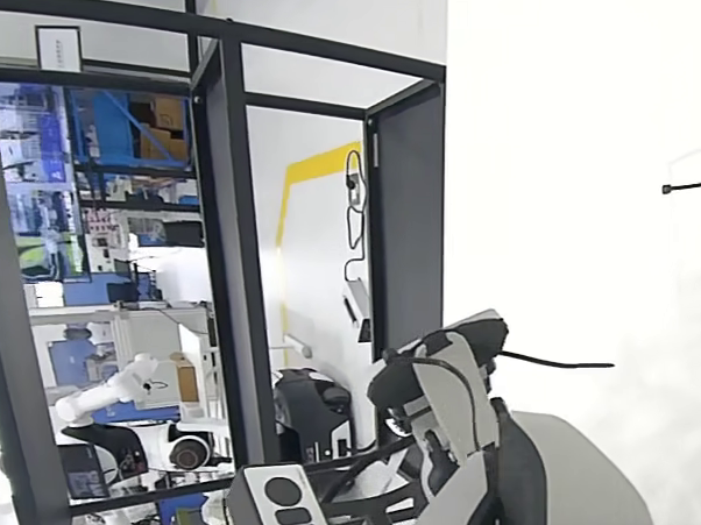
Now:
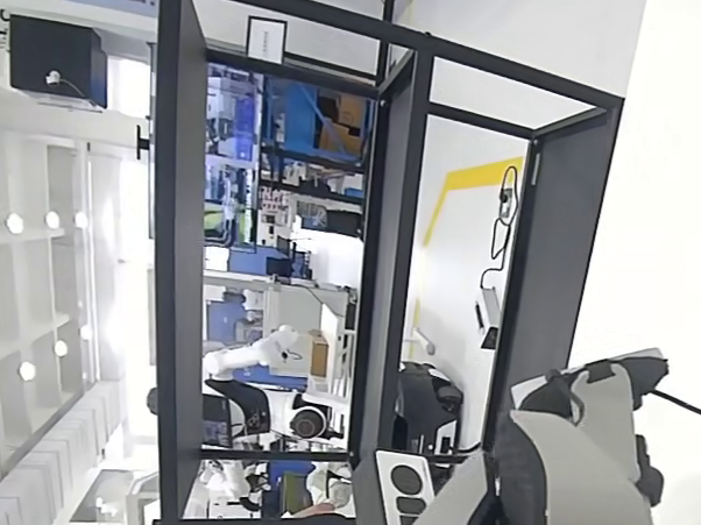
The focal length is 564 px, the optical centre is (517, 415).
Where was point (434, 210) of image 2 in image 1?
[281, 206]
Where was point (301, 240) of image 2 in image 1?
[141, 259]
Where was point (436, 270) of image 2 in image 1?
[295, 270]
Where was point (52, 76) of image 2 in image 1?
out of view
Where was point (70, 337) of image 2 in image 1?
out of view
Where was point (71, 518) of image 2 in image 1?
out of view
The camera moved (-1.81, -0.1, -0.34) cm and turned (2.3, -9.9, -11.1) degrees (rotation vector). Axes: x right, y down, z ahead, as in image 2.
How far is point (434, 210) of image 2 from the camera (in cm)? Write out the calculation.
Match in image 1: (281, 206)
Lens distortion: small
Without the rotation = (281, 206) rotated by (-2.3, 9.9, 11.1) degrees = (430, 211)
Parallax in x = 430 − 434 = -4 px, too small to triangulate
Depth by eye ≈ 333.3 cm
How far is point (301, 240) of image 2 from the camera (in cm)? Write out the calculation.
Match in image 1: (141, 259)
Lens distortion: too large to triangulate
Depth by eye ≈ 424.7 cm
